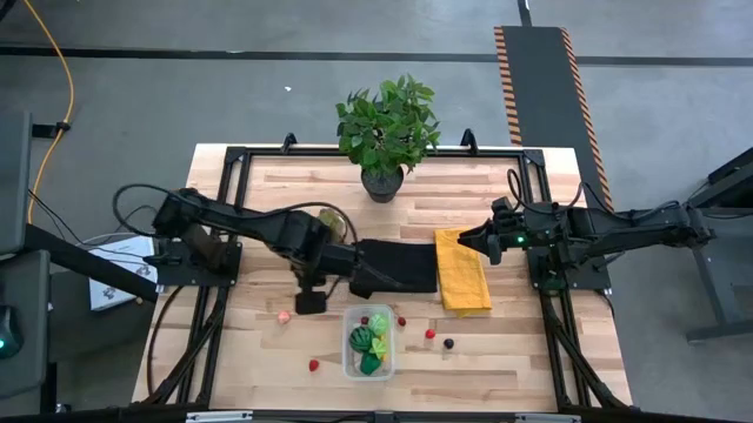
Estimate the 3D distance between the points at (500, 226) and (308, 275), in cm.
40.9
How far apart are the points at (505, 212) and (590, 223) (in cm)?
16.3
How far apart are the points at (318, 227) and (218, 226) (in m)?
0.163
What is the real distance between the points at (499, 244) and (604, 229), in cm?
20.6
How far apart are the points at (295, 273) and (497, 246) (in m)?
0.399
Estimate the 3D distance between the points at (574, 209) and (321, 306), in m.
0.538
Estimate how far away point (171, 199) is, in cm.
68.0
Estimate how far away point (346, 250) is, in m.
0.631
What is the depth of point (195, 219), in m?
0.612
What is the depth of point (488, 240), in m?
0.743
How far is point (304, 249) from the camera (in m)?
0.596
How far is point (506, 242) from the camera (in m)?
0.797
